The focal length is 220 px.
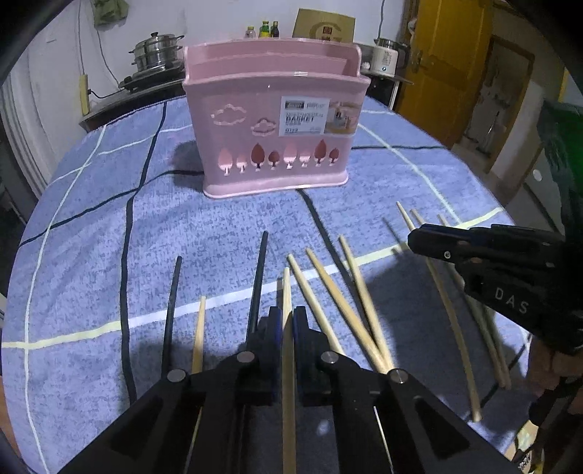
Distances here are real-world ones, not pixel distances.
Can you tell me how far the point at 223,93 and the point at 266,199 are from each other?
0.098 meters

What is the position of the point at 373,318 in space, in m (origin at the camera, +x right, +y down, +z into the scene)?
(0.056, 0.042, 0.136)

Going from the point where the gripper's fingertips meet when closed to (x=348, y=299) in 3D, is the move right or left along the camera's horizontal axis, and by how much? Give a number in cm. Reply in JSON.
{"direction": "right", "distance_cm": 4.1}

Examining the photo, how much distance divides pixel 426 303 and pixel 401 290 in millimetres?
25

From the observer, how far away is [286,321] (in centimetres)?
12.9

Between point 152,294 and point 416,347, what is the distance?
0.190 metres

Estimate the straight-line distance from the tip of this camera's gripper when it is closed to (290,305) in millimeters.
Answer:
9

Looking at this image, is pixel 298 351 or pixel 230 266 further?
pixel 230 266

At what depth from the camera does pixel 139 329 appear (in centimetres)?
12.2

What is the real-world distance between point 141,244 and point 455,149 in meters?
3.319

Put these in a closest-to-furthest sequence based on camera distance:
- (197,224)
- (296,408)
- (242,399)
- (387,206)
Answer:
1. (242,399)
2. (296,408)
3. (197,224)
4. (387,206)

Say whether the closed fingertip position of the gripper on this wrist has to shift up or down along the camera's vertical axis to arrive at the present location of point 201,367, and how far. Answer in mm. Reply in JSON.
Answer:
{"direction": "down", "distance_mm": 32}

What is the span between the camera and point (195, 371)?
0.113 meters

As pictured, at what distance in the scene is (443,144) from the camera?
1.447 metres

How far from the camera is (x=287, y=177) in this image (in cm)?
20.0

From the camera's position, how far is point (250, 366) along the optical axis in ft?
0.245

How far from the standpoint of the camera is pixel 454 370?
0.115m

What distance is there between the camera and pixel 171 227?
16.9 cm

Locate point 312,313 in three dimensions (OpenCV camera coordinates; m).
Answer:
(0.015, 0.037, 0.140)

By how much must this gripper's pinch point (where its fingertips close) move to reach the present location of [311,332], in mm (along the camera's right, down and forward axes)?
(11, 0, -34)

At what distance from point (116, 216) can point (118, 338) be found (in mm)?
124

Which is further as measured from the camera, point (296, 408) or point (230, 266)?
point (230, 266)

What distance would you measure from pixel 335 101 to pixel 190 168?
16.7 centimetres

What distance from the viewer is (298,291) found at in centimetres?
14.8

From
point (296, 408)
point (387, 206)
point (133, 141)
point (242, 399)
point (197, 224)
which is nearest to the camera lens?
point (242, 399)

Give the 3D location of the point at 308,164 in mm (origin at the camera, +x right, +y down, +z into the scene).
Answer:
(18, -83, 193)
